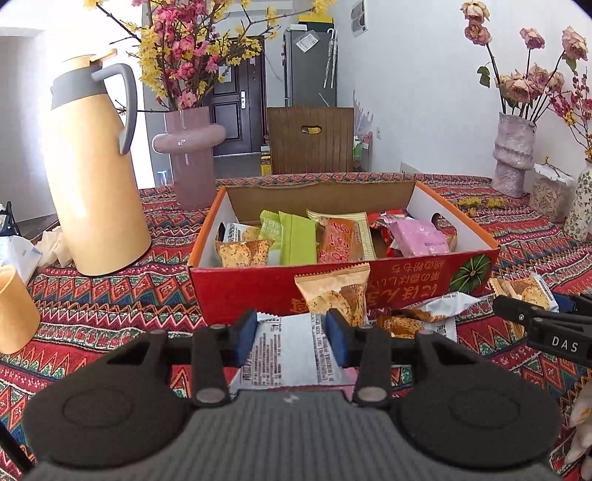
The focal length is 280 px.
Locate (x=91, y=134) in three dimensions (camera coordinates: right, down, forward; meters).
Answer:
(-0.252, -0.141, 0.258)

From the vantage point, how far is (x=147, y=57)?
28.6 cm

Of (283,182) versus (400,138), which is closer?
(283,182)

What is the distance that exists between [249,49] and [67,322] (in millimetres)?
701

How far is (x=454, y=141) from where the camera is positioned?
1.05 m

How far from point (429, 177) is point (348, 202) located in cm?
44.0

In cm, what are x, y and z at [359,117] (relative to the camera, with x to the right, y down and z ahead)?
(58.5, -113.6, 219.5)

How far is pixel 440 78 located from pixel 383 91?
713 millimetres

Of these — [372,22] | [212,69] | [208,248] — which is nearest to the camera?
[208,248]

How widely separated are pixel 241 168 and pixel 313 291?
3.70 metres

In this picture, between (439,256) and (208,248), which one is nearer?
(439,256)

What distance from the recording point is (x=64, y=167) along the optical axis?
251 mm

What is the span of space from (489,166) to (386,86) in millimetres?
1088

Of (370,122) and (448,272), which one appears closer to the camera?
(448,272)

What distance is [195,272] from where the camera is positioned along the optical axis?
0.23 meters

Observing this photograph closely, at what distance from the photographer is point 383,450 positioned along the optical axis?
40 mm

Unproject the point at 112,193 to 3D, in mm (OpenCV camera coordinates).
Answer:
(-238, -71, 305)

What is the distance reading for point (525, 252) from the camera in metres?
0.35

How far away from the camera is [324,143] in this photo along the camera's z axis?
3.911ft

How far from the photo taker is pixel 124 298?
0.967ft

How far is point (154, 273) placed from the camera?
1.097 ft

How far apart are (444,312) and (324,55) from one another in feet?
10.33

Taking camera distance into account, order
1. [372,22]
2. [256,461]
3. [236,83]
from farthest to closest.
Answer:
[236,83], [372,22], [256,461]
